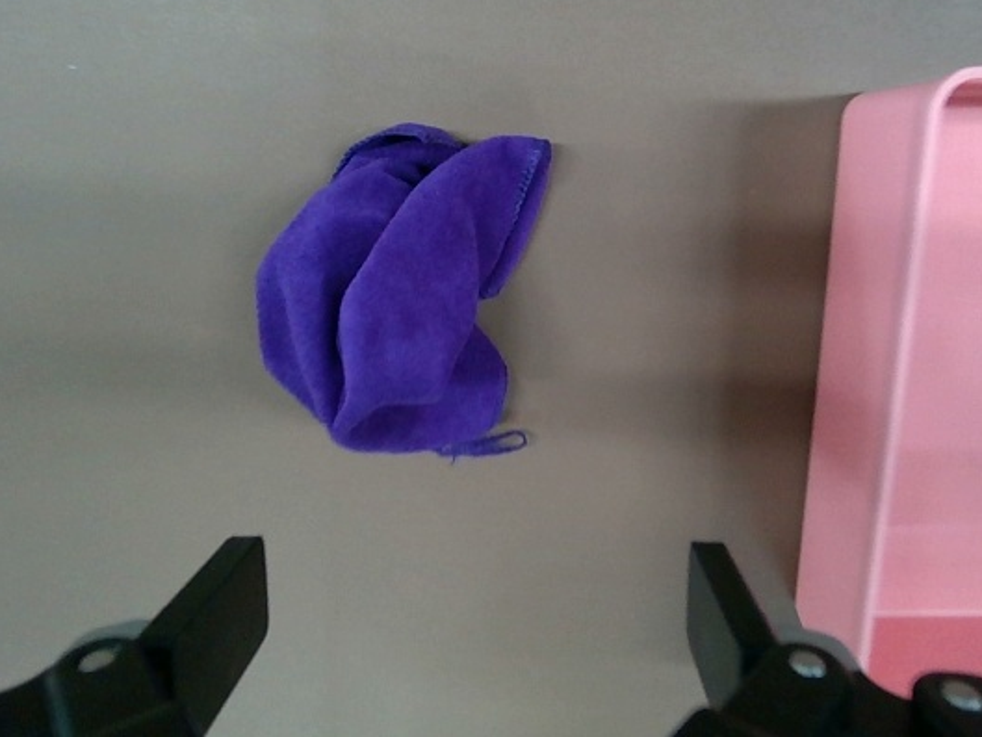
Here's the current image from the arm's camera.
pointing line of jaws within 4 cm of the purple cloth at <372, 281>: no
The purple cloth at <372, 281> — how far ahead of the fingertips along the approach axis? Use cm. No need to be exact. 14 cm or so.
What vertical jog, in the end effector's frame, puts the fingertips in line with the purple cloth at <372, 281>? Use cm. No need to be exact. Move 5 cm up.
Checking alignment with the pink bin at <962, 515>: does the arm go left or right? For the pink bin at <962, 515>, it's right.
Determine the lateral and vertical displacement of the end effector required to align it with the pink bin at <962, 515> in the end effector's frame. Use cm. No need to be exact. It's 26 cm right and 9 cm down in the gripper's frame.
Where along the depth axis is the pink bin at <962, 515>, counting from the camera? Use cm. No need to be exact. That's 40 cm.
